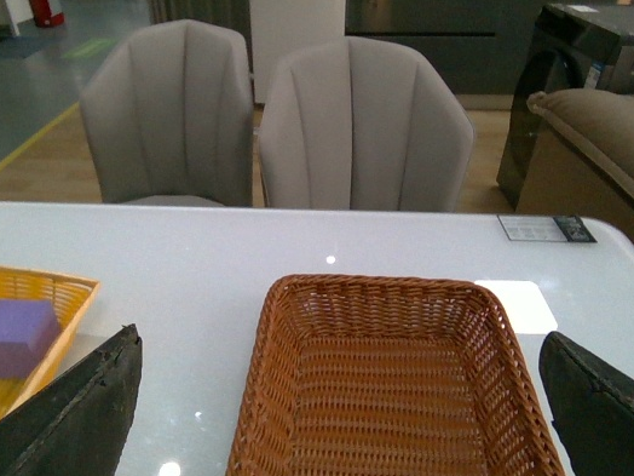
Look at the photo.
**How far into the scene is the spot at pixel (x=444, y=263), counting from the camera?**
723 mm

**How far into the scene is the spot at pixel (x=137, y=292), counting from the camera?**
627 mm

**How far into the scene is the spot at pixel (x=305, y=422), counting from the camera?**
471 mm

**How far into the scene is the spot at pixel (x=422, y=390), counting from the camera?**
511 mm

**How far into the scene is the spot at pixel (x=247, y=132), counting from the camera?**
1176 mm

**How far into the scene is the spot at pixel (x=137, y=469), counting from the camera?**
427 mm

